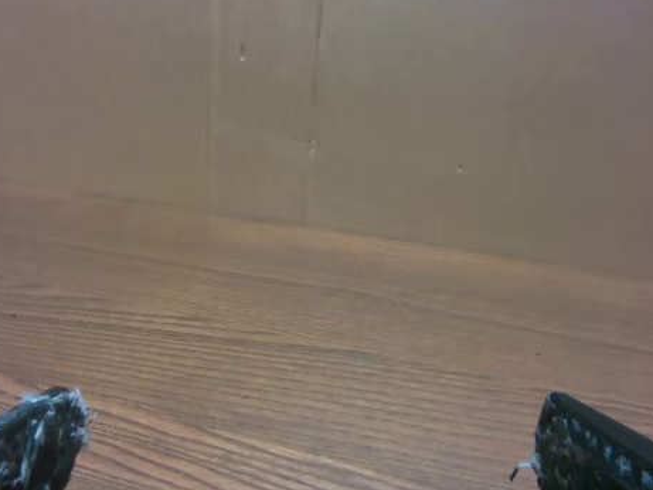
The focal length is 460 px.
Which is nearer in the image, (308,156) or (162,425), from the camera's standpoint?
(162,425)

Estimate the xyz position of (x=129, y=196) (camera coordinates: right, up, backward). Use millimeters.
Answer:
(-303, 75, -699)

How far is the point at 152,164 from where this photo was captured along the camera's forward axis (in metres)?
0.67

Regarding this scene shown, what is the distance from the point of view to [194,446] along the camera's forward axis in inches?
12.00

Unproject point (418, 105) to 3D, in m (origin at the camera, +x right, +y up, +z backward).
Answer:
(0.112, 0.170, -0.561)

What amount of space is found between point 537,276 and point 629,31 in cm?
28.2

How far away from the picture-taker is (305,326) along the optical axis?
0.44 m

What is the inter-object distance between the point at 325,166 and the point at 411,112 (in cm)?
13.0

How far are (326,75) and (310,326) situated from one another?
31.8 cm

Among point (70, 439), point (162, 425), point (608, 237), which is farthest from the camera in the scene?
point (608, 237)

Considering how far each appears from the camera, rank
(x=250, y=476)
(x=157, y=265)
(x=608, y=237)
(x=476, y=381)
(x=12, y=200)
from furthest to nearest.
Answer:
(x=12, y=200) → (x=608, y=237) → (x=157, y=265) → (x=476, y=381) → (x=250, y=476)

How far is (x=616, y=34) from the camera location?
49.0 centimetres

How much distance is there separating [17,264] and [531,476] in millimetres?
539

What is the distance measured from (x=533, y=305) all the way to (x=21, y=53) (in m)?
0.76

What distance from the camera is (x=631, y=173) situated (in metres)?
0.54

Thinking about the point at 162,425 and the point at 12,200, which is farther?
the point at 12,200

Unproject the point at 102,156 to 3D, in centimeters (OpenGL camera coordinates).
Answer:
(-33.9, 13.4, -68.4)

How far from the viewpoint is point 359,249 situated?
0.60m

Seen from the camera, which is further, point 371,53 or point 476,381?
point 371,53

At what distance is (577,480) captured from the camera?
3.30 inches

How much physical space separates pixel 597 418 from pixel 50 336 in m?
0.43

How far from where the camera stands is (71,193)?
0.71 m

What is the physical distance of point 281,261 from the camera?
1.822ft
